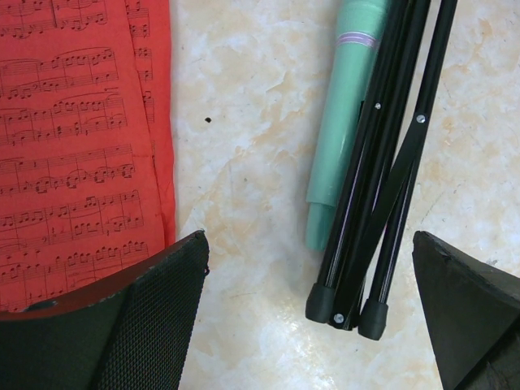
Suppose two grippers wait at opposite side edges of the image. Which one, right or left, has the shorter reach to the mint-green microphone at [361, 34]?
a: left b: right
b: right
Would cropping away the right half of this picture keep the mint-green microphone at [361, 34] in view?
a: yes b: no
b: no
